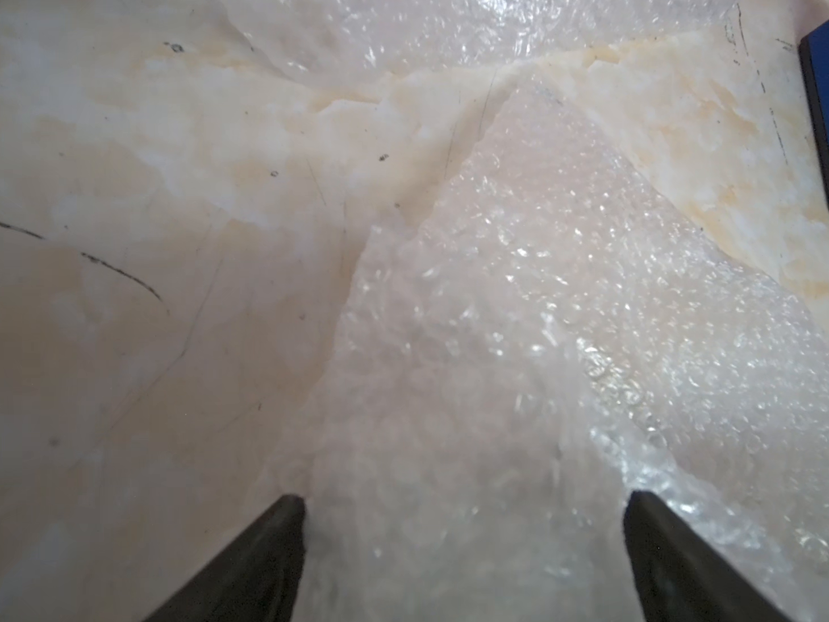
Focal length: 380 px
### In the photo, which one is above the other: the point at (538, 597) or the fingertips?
In the photo, the fingertips are above the point at (538, 597).

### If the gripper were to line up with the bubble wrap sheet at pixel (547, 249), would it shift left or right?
Easy: right.

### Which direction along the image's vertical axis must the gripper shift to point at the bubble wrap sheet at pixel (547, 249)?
Camera frame says up.

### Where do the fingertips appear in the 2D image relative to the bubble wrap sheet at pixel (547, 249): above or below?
The fingertips appear below the bubble wrap sheet at pixel (547, 249) in the 2D image.

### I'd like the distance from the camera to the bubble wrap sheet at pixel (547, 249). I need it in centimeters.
About 17.1 cm from the camera.

